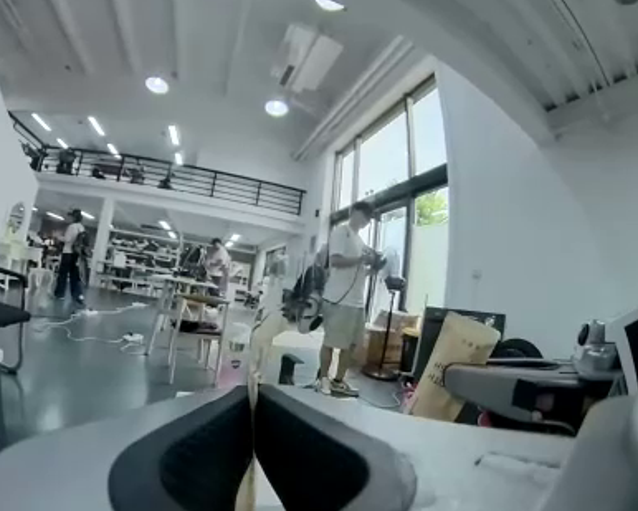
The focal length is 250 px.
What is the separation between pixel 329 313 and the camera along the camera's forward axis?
2037 millimetres

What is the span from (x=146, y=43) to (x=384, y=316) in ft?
23.251

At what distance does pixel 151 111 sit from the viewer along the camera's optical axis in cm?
486.4

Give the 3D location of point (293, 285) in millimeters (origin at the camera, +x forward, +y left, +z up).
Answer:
(6019, 603, -722)

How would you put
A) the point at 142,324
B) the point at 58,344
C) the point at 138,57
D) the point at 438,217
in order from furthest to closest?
the point at 138,57
the point at 438,217
the point at 142,324
the point at 58,344

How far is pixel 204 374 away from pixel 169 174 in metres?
5.332

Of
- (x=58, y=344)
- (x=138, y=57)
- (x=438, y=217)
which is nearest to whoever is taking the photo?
(x=58, y=344)

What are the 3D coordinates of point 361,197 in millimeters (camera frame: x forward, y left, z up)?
(5014, -851, 1137)

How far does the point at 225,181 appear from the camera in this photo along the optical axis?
582.5 centimetres

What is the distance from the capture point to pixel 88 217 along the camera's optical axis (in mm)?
4418

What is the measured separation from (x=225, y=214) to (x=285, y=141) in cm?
261.0

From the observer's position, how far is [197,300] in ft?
4.900

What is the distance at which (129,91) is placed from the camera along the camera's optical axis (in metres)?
4.445

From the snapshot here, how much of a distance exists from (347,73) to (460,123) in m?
2.909

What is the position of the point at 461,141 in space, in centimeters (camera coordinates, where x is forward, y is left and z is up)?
(280.0, -174.2, 132.5)

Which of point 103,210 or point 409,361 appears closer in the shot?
point 409,361

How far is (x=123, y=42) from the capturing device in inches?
134.89

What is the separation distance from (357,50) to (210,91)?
3.688 meters

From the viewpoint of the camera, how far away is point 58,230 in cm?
410.4

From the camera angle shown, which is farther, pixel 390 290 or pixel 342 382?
pixel 390 290

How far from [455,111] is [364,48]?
2.408m

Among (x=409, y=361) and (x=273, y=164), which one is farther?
(x=273, y=164)

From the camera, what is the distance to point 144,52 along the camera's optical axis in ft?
12.707
